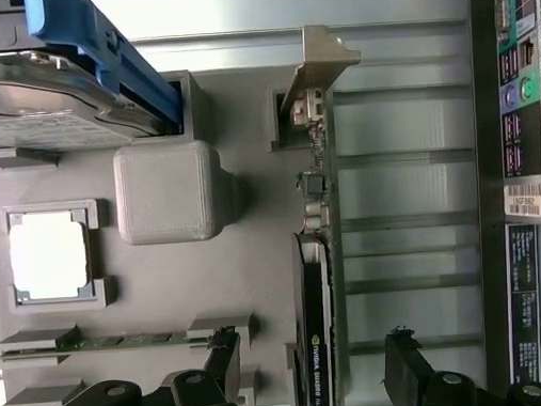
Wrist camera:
Query: Where in the image can you see a grey holder? Answer in JSON.
Result: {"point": [259, 235]}
